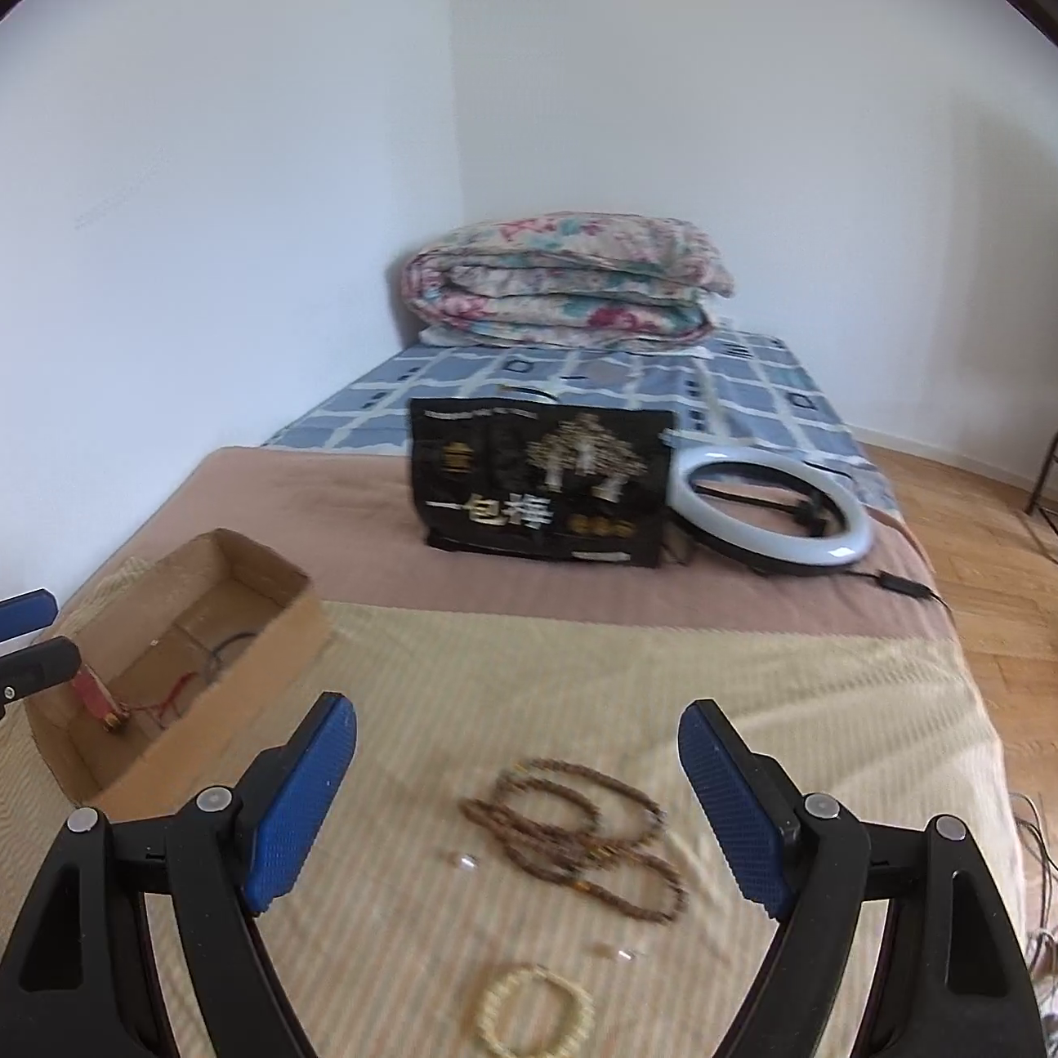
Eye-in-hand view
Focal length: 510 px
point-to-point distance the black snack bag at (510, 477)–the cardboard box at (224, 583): 29.9 cm
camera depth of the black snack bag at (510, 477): 43.5 cm
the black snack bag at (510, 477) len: 22.6 cm
